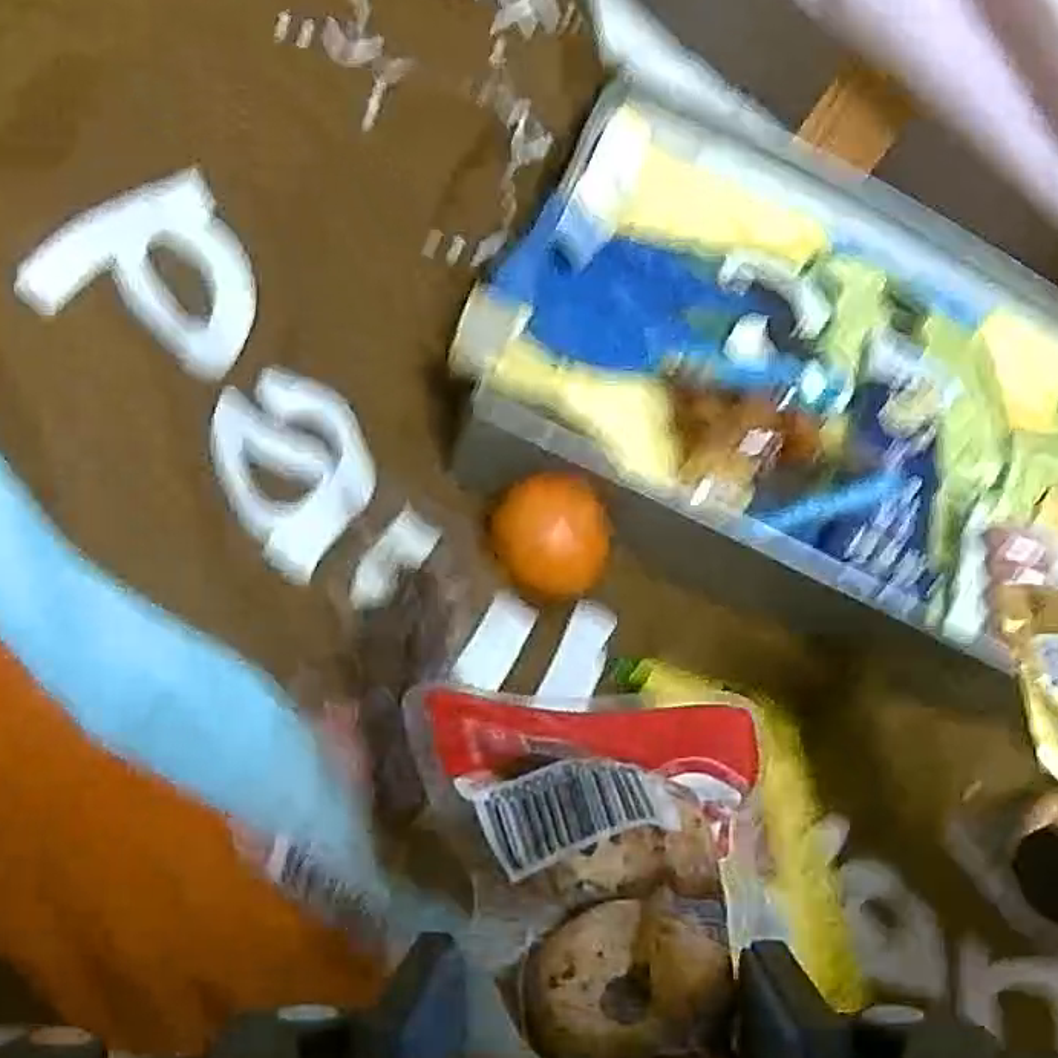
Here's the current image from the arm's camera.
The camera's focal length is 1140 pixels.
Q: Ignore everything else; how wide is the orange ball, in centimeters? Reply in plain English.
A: To fit around the orange ball, the fingers should spread 3.2 cm.
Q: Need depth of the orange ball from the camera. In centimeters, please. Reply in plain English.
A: Seen from the camera, the orange ball lies at a depth of 29.6 cm.
